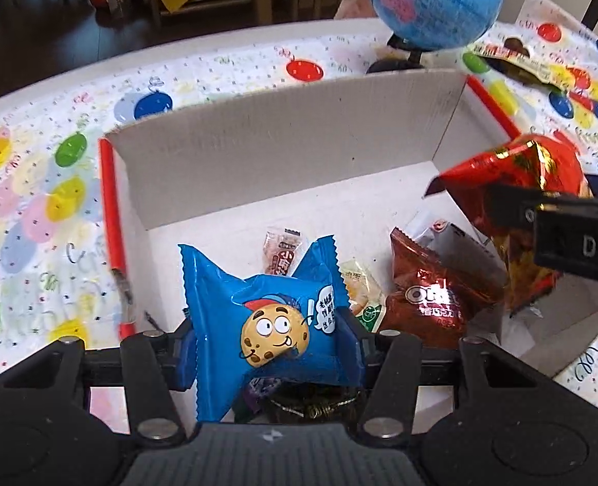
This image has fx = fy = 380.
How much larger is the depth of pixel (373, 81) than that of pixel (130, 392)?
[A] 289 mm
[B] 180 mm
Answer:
B
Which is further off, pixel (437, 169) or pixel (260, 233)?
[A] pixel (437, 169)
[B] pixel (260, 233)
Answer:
A
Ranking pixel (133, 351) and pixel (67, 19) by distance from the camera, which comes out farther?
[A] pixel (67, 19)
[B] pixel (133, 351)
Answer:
A
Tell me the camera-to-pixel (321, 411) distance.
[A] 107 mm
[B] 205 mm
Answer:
B
